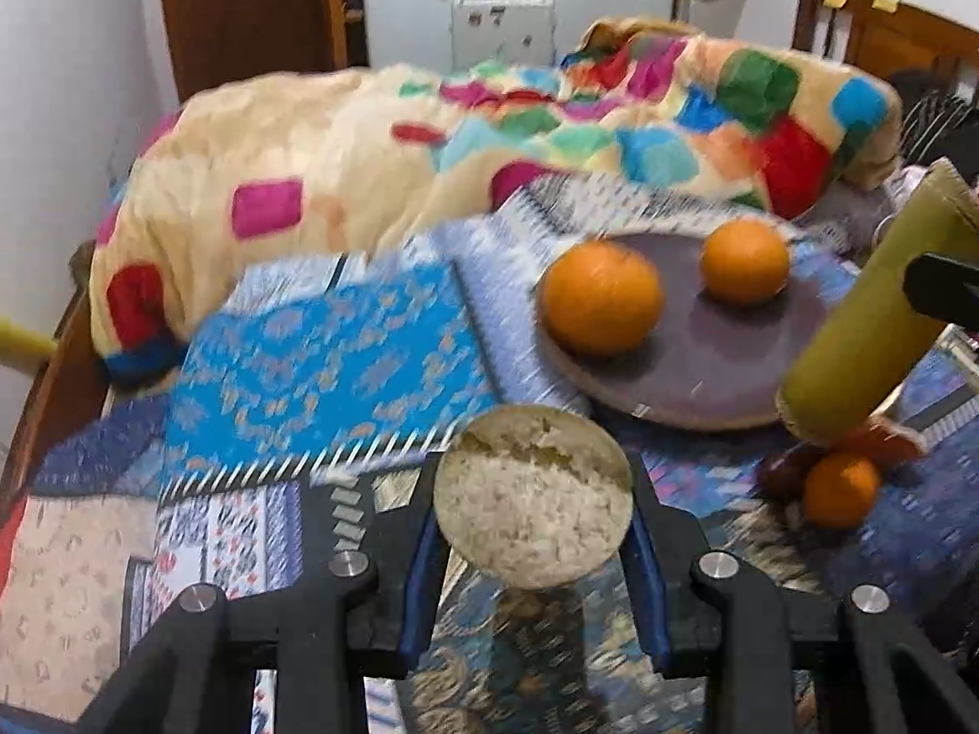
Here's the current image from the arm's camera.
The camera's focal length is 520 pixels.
Tell me the width of the small orange at (601, 297) in the real world. Reply in plain English.
The physical width of the small orange at (601, 297) comes out to 66 mm.
What depth does the camera see the dark round plate at? Reply in plain English.
In camera coordinates, the dark round plate has a depth of 292 mm.
Could you figure out which of the colourful quilt at (271, 168) and the long yellow-green fruit at (872, 338) is farther away? Reply in plain English.
From the camera's viewpoint, the farther of the colourful quilt at (271, 168) and the long yellow-green fruit at (872, 338) is the colourful quilt.
